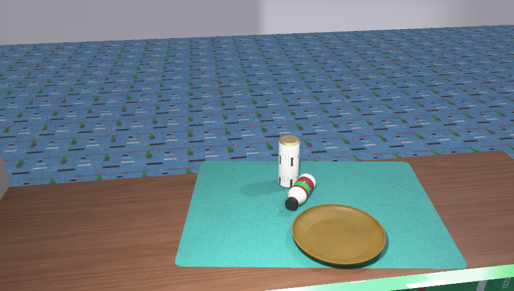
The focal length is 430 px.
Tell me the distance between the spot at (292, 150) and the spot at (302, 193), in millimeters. 112 millimeters
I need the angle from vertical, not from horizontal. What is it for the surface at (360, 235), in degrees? 90°
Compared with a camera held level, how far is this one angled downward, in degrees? 28°
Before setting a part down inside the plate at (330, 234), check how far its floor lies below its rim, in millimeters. 18 millimeters
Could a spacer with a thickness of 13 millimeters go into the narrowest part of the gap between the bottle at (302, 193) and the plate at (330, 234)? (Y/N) Y
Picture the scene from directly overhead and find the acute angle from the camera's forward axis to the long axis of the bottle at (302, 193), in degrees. 27°
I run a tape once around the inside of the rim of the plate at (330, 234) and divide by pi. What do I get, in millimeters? 199 millimeters
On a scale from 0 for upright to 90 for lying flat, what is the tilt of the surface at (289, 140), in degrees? 88°
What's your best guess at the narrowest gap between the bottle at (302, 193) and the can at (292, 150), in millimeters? 6 millimeters
